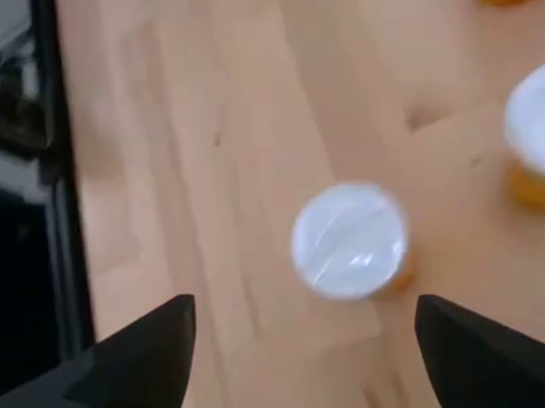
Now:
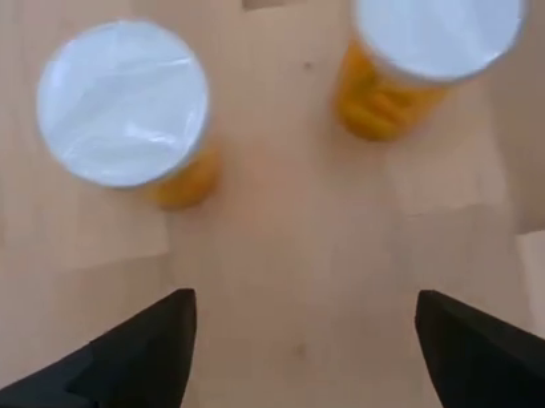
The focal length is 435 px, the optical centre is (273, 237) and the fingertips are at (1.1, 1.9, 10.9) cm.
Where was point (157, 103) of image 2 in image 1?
[370, 237]
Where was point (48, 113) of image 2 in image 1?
[299, 256]
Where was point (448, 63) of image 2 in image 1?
out of view
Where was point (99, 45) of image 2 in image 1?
[325, 207]
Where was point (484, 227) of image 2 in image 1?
out of view
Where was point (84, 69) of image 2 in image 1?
[318, 224]
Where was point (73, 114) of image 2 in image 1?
[315, 254]
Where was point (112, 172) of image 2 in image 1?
[346, 288]
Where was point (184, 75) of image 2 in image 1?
[384, 215]
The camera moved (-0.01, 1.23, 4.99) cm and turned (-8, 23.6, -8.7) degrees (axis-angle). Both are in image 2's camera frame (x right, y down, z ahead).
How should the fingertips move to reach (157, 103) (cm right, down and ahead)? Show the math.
Same point in image 1: (370, 237)
Lens distortion: small
Corrected for the turn = (370, 237) rotated by (8, -23.6, 8.7) degrees = (192, 176)
Shift in y = 176 − 103 = 73 px
Pixels from centre = 176 − 237 = -61 px
Depth = (focal length × move down − pixels from centre × move ahead) ÷ shift = (435 × 1.23 − (-61) × 4.99) ÷ 73 = (535.05 − (-304.39)) ÷ 73 = 839.44 ÷ 73 = 11.5 cm
Right of the camera = (x − centre x) × depth ÷ focal length = (157 − 273) × 11.5 ÷ 435 = -3.1 cm
Down from the camera = (y − centre y) × depth ÷ focal length = (103 − 237) × 11.5 ÷ 435 = -3.5 cm
Offset = (right, down, depth) − fingertips = (-3.1, -3.5, 11.5) − (1.1, 1.9, 10.9) = (-4.2, -5.4, 0.6) cm
Between the fingers? no
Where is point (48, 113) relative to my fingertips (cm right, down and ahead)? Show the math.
Same point in image 1: (299, 256)
Lens distortion: small
Corrected for the turn = (299, 256) rotated by (8, -23.6, 8.7) degrees = (115, 183)
Shift in y = 183 − 113 = 70 px
Pixels from centre = 183 − 237 = -54 px
Depth = (focal length × move down − pixels from centre × move ahead) ÷ shift = (435 × 1.23 − (-54) × 4.99) ÷ 70 = (535.05 − (-269.46)) ÷ 70 = 804.51 ÷ 70 = 11.5 cm
Right of the camera = (x − centre x) × depth ÷ focal length = (48 − 273) × 11.5 ÷ 435 = -5.9 cm
Down from the camera = (y − centre y) × depth ÷ focal length = (113 − 237) × 11.5 ÷ 435 = -3.3 cm
Offset = (right, down, depth) − fingertips = (-5.9, -3.3, 11.5) − (1.1, 1.9, 10.9) = (-7.0, -5.2, 0.6) cm
Between the fingers? no
